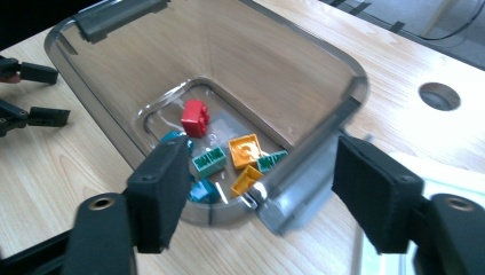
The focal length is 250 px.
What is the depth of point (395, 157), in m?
0.267
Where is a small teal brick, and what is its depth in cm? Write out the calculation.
Pixel: (209, 163)
Opposite edges: (196, 169), (225, 155)
Size in pixels = √((225 − 196)² + (169 − 155)²) = 32 px
Actual size ≈ 3.3 cm
Distance = focal length × actual size ÷ size in pixels = 250 × 3.3 ÷ 32 = 25.8 cm
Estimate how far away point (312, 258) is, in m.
0.228
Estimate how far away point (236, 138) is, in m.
0.298
